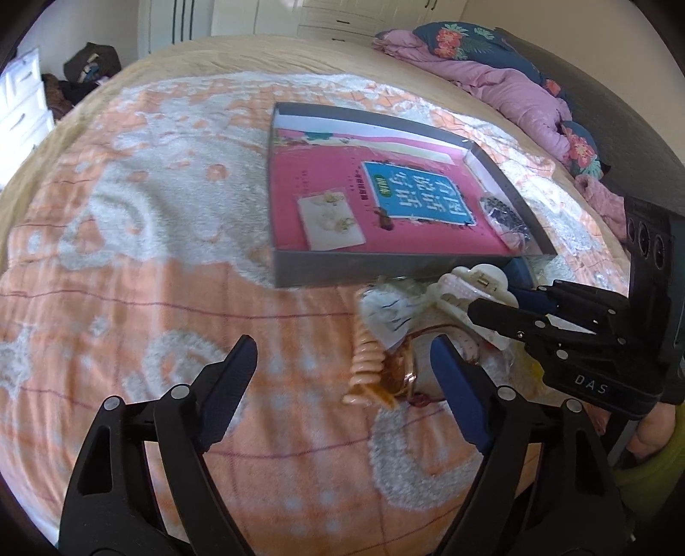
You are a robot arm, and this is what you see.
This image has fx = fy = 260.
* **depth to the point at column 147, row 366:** 11.3 cm.
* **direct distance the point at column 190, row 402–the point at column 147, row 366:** 8.2 cm.
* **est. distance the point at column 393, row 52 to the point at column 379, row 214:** 152.0 cm.
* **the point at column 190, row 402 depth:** 6.5 cm.
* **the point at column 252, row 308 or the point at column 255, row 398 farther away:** The point at column 252, row 308.
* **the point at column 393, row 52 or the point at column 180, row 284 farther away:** The point at column 393, row 52.
